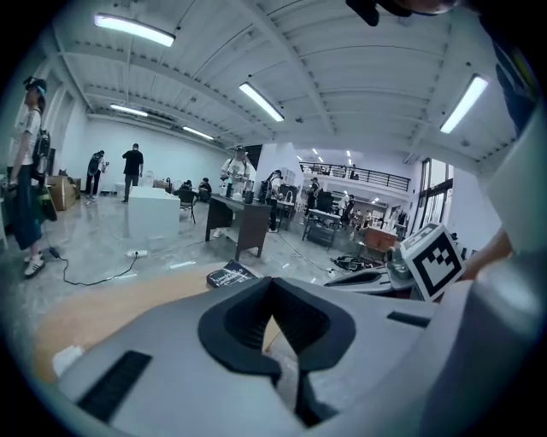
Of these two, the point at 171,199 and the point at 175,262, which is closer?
the point at 175,262

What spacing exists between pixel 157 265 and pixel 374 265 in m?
3.428

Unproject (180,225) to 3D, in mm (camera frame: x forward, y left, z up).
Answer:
(2154, 1700, -221)

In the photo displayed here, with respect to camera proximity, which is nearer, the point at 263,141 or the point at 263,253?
the point at 263,253

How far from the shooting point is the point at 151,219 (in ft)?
4.670

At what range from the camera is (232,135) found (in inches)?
168.93

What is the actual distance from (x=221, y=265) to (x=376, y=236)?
2.754 meters

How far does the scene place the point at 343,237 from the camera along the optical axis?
110.06 inches

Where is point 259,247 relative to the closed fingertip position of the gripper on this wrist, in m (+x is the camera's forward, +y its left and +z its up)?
(1.616, 0.158, -0.411)

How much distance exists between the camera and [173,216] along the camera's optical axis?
1686mm

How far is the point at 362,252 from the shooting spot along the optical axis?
7.952ft

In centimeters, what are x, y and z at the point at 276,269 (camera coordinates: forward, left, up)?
(156.4, -7.9, -70.6)

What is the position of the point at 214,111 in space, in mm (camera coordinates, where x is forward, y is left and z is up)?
(2824, 1525, 2845)

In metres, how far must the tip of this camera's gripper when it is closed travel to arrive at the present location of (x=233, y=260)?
0.606

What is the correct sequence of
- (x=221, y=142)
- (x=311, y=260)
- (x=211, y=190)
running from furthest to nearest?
(x=211, y=190) → (x=221, y=142) → (x=311, y=260)

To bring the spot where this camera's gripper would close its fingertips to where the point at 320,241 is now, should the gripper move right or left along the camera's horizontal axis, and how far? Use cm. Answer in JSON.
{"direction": "right", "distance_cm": 124.8}

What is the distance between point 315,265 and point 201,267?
175.6cm

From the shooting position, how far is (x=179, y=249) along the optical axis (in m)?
1.435

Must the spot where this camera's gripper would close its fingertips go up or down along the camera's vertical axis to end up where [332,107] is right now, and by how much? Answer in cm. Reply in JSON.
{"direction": "up", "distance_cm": 218.5}

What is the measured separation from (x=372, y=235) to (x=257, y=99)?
3.377m

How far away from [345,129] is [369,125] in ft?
1.970

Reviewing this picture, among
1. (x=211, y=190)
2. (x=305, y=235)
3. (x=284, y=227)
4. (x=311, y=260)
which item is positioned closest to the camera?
(x=311, y=260)

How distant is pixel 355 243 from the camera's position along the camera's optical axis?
2.612 meters

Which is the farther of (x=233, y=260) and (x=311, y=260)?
(x=311, y=260)

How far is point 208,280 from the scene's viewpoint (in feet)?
1.706

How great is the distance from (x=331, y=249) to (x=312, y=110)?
3.151 m

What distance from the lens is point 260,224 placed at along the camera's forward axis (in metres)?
1.588
